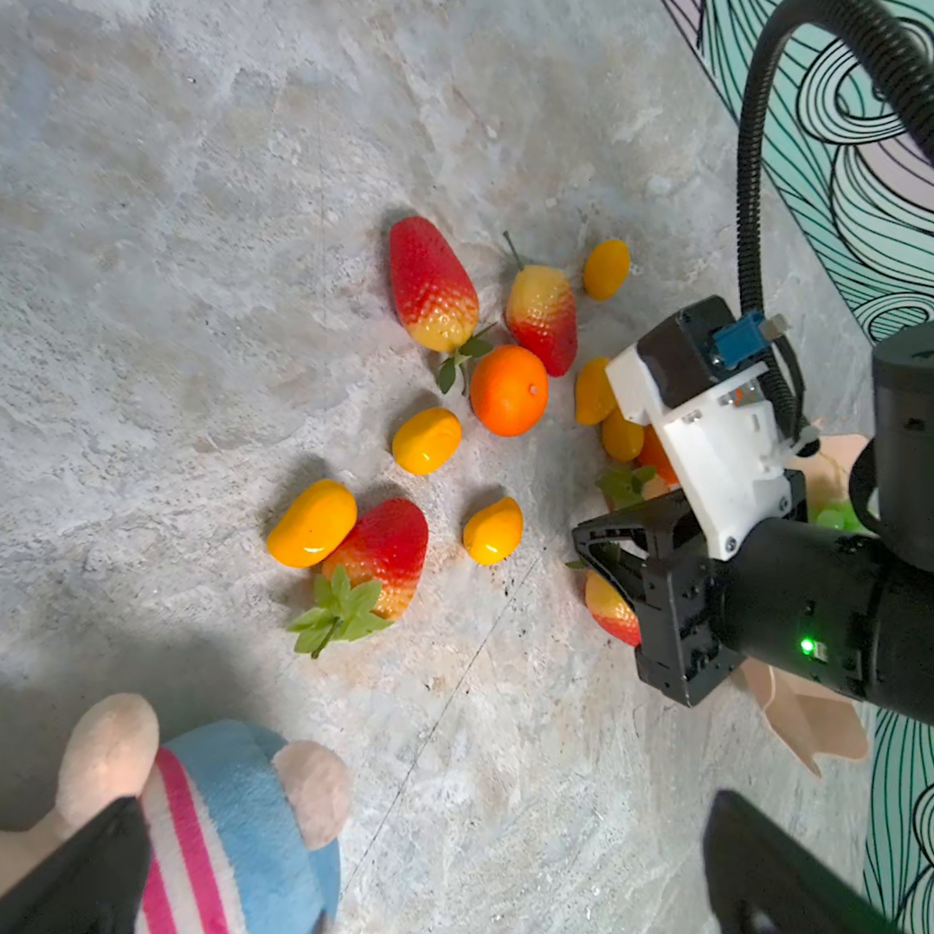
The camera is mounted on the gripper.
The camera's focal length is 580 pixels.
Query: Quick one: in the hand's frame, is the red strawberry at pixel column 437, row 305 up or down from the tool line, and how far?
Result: 3.7 centimetres up.
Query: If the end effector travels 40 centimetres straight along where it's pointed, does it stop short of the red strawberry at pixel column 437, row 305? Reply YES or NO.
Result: NO.
